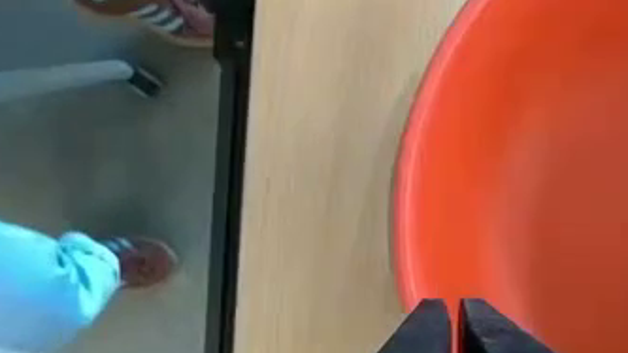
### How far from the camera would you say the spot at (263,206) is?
Approximately 9.0 inches.

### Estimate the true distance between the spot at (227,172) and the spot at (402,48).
Straight line: 3.5 inches.

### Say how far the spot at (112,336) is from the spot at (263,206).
Just about 35.0 inches.

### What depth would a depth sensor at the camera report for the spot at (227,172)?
About 10.3 inches.

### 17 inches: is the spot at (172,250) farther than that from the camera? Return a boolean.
True

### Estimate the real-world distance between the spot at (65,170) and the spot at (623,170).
About 40.1 inches, straight-line.

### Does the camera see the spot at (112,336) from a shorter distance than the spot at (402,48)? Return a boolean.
False

